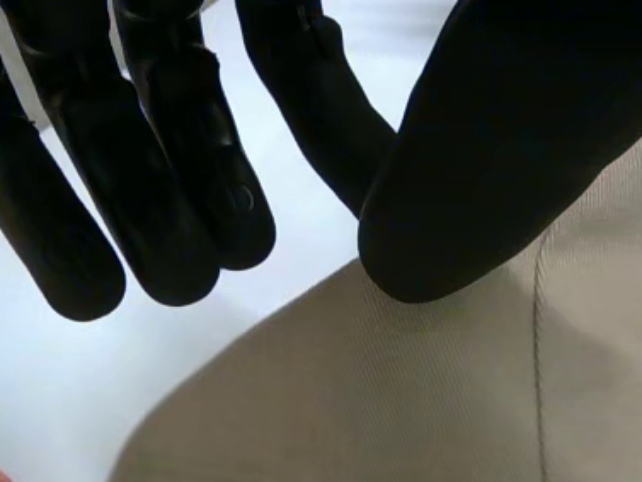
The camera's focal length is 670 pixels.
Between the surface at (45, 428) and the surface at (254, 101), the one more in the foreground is the surface at (45, 428).
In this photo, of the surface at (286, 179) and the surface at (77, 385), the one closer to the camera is the surface at (77, 385).
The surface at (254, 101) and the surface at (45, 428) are 266 millimeters apart.
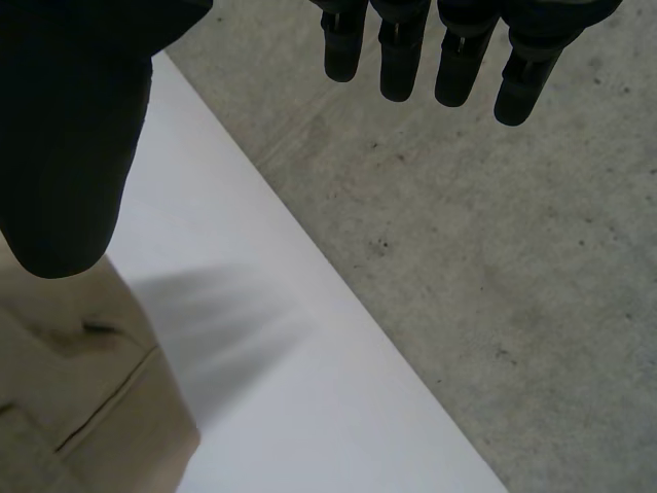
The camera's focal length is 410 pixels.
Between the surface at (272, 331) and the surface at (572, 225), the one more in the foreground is the surface at (272, 331).
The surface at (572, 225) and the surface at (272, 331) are 381 millimeters apart.
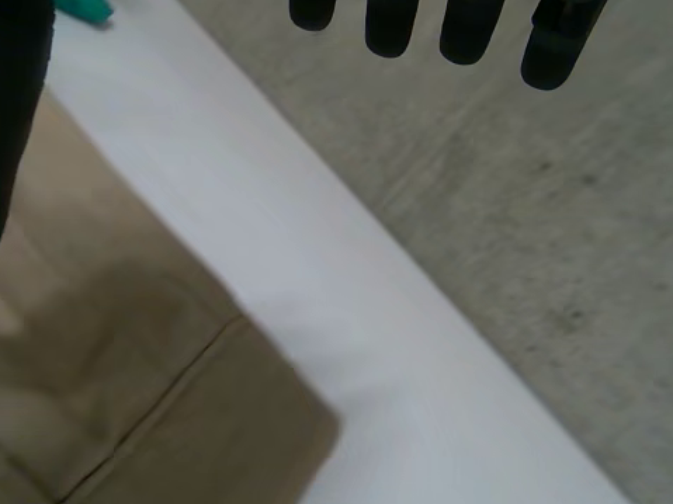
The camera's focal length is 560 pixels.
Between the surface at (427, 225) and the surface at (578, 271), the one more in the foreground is the surface at (578, 271).
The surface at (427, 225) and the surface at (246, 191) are 217 millimeters apart.
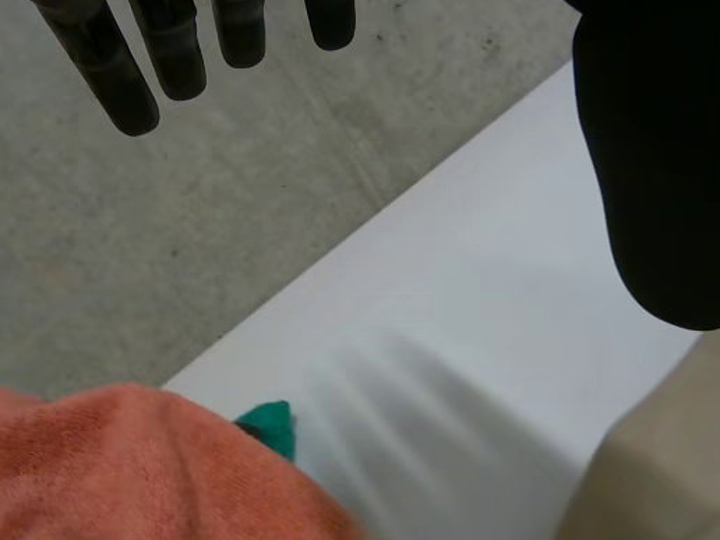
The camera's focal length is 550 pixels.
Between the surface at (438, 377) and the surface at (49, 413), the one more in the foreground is the surface at (49, 413).
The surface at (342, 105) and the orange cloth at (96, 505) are 460 millimeters apart.
